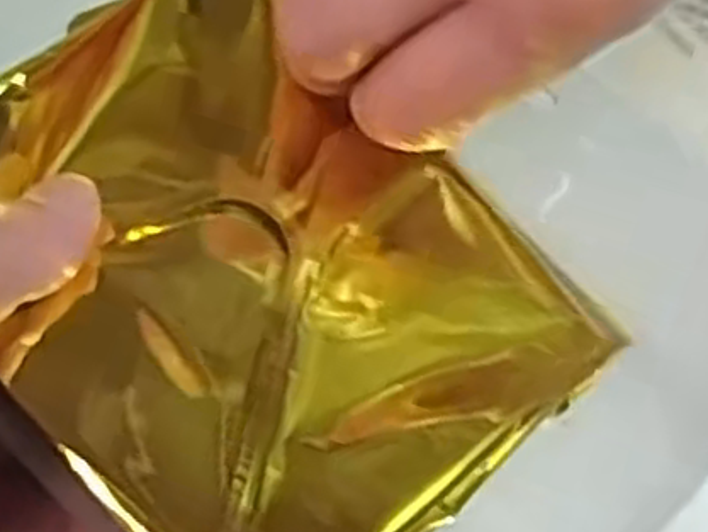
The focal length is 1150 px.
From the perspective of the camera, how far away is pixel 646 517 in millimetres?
253

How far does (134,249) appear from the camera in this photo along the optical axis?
0.239 meters

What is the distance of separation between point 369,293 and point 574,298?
0.050 m

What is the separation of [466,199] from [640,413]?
0.202 feet

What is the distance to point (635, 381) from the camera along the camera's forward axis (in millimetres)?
260

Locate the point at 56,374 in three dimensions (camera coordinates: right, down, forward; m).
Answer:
(-0.058, 0.021, 0.222)

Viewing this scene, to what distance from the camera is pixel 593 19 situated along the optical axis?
20.1cm

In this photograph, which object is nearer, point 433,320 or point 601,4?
point 601,4

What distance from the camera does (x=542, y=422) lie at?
25.5cm

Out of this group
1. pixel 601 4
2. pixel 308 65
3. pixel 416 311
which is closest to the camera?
pixel 601 4

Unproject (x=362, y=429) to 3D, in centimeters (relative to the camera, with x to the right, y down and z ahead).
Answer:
(0.2, 3.3, 23.3)

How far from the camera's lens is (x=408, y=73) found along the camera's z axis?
0.710 feet

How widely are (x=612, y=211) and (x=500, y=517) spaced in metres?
0.076

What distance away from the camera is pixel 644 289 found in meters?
0.266

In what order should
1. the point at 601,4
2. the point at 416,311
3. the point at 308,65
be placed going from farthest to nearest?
the point at 416,311 > the point at 308,65 > the point at 601,4

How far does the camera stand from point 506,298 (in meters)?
0.257

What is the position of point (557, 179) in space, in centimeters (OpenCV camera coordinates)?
(4.7, -2.0, 27.3)

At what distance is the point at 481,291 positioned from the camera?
0.842ft

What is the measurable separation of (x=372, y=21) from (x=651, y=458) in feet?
0.378

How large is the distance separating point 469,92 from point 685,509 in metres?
0.106

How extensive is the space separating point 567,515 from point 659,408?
32 mm

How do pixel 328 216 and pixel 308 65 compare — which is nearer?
pixel 308 65

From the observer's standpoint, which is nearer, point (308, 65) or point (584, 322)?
point (308, 65)
